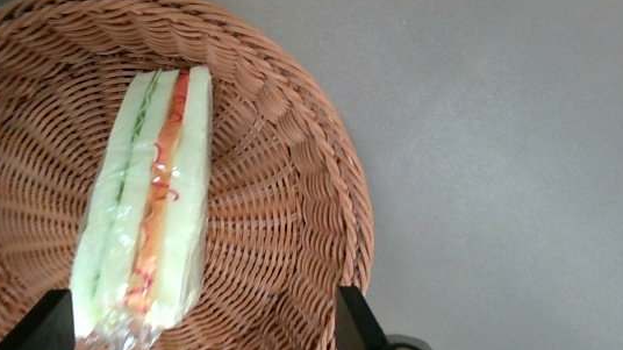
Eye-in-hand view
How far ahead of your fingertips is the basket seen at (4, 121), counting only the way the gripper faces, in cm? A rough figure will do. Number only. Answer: 14
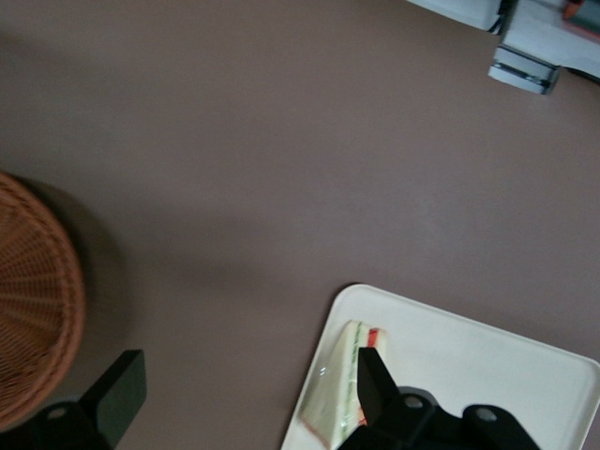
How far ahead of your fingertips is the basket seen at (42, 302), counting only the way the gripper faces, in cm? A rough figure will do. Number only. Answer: 24
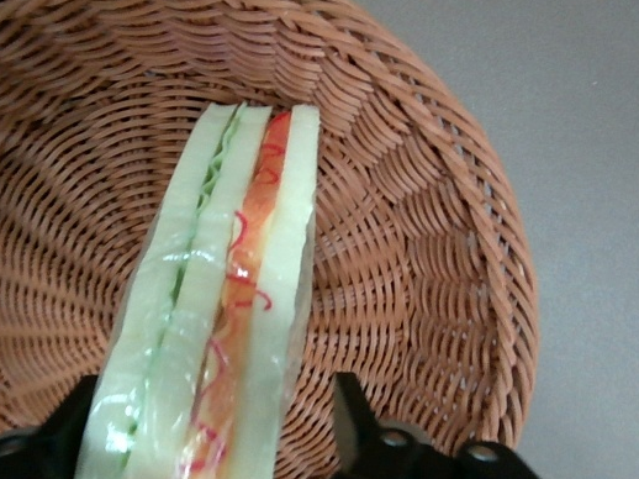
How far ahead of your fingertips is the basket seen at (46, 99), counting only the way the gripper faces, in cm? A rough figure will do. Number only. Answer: 6
